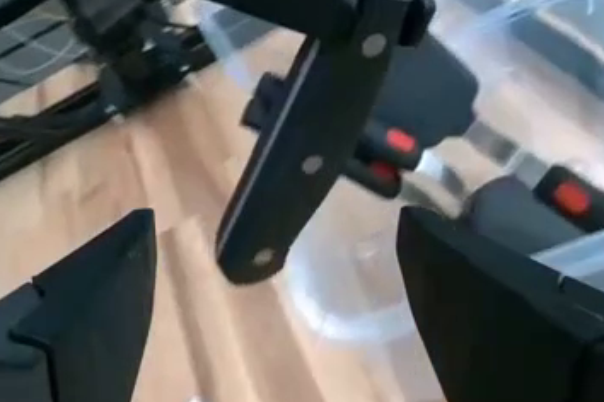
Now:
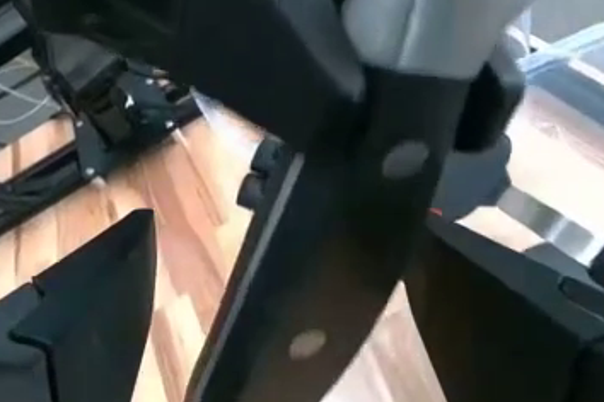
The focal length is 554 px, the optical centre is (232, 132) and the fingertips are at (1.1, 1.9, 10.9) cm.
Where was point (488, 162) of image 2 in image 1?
[457, 98]
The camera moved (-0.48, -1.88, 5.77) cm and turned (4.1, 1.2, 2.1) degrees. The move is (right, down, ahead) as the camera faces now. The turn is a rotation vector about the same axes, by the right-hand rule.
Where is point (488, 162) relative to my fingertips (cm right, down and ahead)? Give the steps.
Same point in image 1: (457, 98)
Lens distortion: small
With the camera's turn undone = (457, 98) rotated by (-4.1, -1.2, -2.1) degrees = (442, 130)
Disparity in x = 442 - 488 = -46 px
Pixels from centre = 442 - 232 = 210 px
Depth = (focal length * move right - pixels from centre * move ahead) / disparity = (554 * (-0.48) - 210 * 5.77) / (-46) = (-265.92 - 1211.7) / (-46) = -1477.62 / (-46) = 32.1 cm
Right of the camera = (x - centre x) * depth / focal length = (488 - 232) * 32.1 / 554 = 14.8 cm
Down from the camera = (y - centre y) * depth / focal length = (162 - 132) * 32.1 / 554 = 1.7 cm
Offset = (right, down, depth) - fingertips = (14.8, 1.7, 32.1) - (1.1, 1.9, 10.9) = (13.7, -0.2, 21.2) cm
Would closing now pinch that exact spot? no
